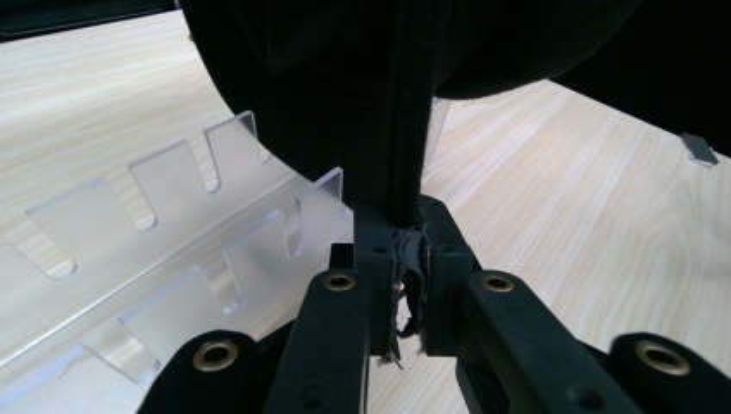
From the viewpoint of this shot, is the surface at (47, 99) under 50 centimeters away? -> yes
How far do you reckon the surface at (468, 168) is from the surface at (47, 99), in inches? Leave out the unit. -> 13.7
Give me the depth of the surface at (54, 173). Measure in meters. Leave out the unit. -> 0.249
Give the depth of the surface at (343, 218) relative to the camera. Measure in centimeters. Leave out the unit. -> 20.7
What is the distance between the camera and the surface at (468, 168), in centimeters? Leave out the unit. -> 30.9
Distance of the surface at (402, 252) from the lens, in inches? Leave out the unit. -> 3.6
